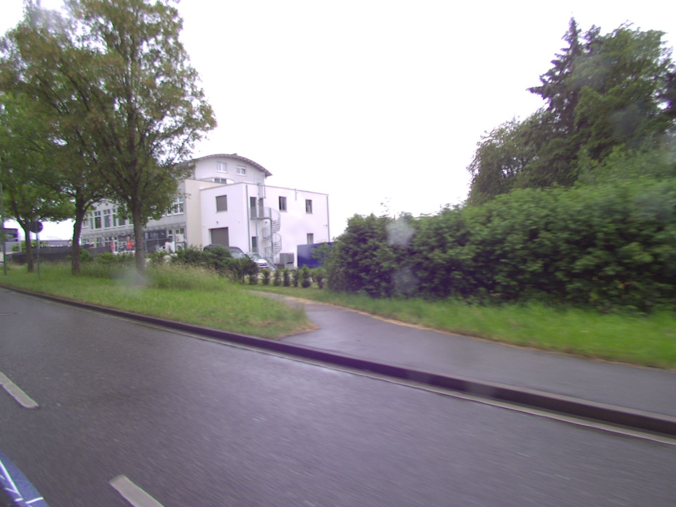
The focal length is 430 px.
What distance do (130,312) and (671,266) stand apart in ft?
38.7

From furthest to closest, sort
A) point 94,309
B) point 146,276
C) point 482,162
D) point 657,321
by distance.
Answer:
point 482,162 → point 146,276 → point 94,309 → point 657,321

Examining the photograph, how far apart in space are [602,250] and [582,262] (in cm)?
43

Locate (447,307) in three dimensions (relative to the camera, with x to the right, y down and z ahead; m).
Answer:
(2.32, 1.10, 9.05)

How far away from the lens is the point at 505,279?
10056 millimetres

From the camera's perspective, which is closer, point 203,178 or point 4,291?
point 4,291

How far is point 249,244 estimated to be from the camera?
46.4 m

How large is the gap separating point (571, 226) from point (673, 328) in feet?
11.4

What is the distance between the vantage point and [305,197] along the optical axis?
2159 inches

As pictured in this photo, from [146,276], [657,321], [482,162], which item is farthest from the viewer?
[482,162]

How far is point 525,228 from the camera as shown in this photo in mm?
9380

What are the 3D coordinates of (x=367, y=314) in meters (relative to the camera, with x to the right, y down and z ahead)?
(0.65, 1.30, 9.39)

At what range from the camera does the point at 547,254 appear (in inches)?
369

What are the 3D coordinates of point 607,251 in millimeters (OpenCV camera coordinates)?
(5125, -33, 8125)

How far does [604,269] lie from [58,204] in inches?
1202

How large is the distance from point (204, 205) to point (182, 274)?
3514 cm

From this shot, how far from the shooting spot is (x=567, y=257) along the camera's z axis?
920cm

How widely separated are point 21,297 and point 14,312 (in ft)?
17.4

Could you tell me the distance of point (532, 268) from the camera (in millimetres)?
9292

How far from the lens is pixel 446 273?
10172mm

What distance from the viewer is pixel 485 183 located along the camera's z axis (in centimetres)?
5796

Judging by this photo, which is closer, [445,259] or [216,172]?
[445,259]
